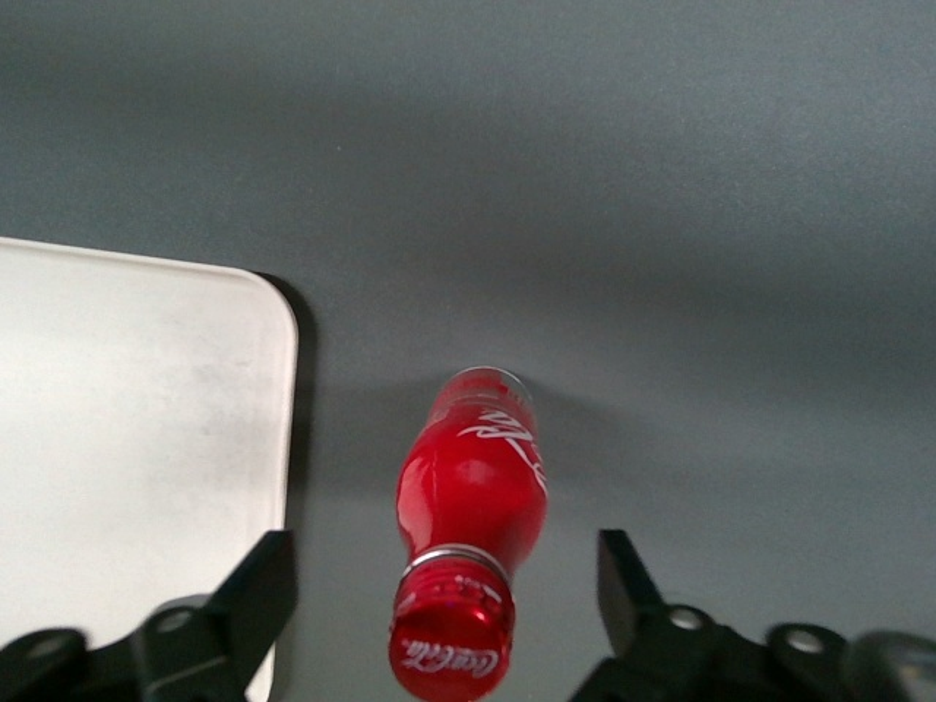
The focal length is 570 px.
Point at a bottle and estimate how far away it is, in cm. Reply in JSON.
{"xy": [468, 503], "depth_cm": 14.6}
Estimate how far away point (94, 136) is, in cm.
27.4
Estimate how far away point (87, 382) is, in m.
0.292
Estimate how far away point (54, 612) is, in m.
0.312
